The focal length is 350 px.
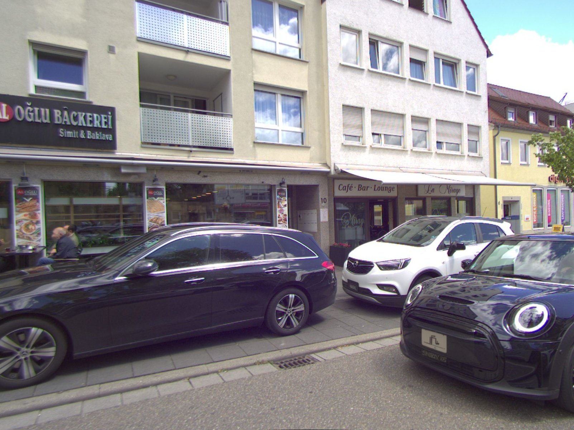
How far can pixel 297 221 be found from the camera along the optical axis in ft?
43.1

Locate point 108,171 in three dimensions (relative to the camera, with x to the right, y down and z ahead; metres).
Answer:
(-4.34, -1.02, 9.00)

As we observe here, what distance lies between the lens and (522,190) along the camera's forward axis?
76.1 feet

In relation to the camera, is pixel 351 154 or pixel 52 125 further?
pixel 351 154

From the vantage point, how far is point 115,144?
29.8 ft

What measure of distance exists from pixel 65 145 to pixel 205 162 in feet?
10.4

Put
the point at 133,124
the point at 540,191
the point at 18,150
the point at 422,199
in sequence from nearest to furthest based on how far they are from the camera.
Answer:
the point at 18,150, the point at 133,124, the point at 422,199, the point at 540,191

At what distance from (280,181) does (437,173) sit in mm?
6211

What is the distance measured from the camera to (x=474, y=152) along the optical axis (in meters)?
15.3

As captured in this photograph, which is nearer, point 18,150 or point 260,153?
point 18,150

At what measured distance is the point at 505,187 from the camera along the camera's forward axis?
2236 centimetres

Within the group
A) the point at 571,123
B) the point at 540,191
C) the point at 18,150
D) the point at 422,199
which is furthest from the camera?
the point at 540,191

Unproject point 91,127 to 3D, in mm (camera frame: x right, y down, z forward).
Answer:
(-4602, -2006, 8738)

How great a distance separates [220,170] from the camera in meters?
10.3

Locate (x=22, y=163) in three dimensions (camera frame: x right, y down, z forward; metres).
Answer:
(-5.77, -1.07, 8.20)

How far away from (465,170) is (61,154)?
47.5 feet

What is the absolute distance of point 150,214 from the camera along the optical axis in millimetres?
9407

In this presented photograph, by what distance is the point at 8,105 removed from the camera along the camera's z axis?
8077mm

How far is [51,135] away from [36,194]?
1314mm

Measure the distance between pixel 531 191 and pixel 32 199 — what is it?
2758cm

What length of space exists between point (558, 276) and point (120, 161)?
894 cm

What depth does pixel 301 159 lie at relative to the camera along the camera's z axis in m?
11.6
